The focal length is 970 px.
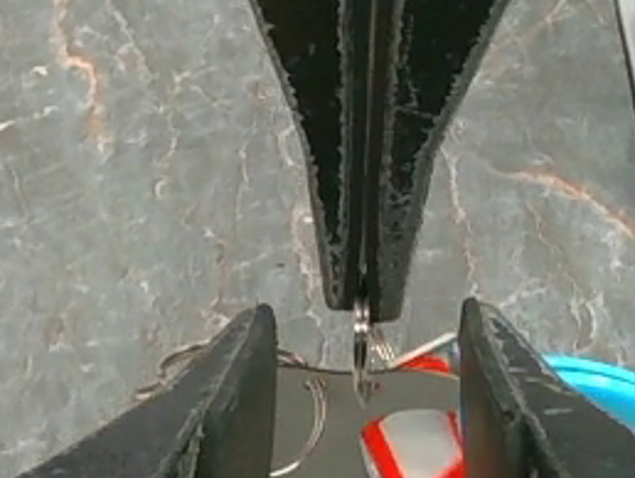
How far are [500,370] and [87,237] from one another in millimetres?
354

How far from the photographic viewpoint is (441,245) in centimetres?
41.4

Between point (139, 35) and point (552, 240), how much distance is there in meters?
0.28

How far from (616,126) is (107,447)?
40.0 centimetres

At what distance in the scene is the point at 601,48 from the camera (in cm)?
49.3

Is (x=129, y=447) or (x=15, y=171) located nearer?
(x=129, y=447)

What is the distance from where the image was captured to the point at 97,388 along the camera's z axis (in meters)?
0.39

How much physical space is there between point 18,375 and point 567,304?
8.74 inches

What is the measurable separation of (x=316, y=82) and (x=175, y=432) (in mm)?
51

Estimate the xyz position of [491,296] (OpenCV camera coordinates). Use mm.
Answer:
(71, 23, 392)

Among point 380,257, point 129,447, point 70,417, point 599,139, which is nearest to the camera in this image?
point 129,447

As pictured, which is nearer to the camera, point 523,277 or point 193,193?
point 523,277

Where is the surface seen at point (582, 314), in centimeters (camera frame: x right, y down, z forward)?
(10.5, 3.0, 37.9)

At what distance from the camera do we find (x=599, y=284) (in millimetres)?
388

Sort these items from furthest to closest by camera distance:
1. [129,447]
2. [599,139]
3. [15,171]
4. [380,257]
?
[15,171], [599,139], [380,257], [129,447]

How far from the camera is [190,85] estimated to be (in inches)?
20.39

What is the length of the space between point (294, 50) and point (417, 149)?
0.074 ft

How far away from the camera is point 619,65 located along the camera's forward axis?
1.581ft

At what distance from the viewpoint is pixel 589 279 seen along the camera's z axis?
0.39 metres

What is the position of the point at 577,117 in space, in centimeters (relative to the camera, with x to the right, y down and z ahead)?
(12.6, -5.9, 46.0)

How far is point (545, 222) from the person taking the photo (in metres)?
0.41

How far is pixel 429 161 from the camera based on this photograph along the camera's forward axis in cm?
13.8

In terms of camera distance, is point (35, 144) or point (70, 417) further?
point (35, 144)
